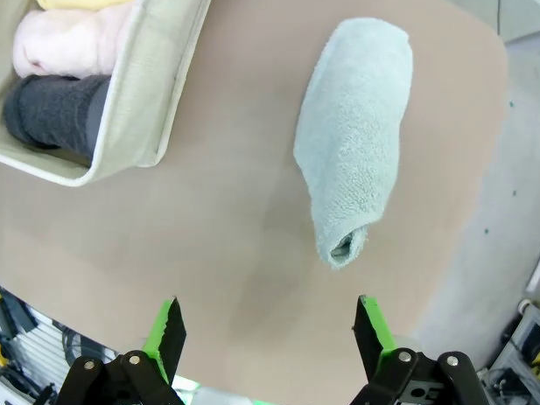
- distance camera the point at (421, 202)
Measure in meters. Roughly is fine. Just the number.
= 0.34
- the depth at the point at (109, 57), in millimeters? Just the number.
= 247
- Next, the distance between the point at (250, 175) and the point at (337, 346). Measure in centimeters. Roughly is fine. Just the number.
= 25
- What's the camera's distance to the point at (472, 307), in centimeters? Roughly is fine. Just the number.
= 134
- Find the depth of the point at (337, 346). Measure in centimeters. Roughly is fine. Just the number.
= 38
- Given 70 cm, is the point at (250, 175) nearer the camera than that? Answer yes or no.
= yes
